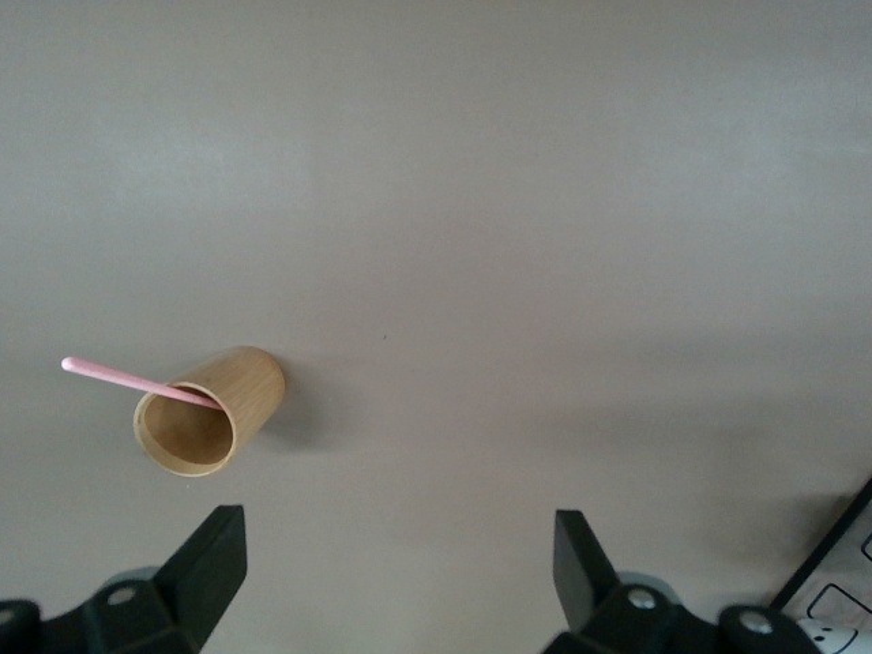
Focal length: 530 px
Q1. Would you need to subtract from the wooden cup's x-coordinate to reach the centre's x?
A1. no

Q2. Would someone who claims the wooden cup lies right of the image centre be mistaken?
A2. yes

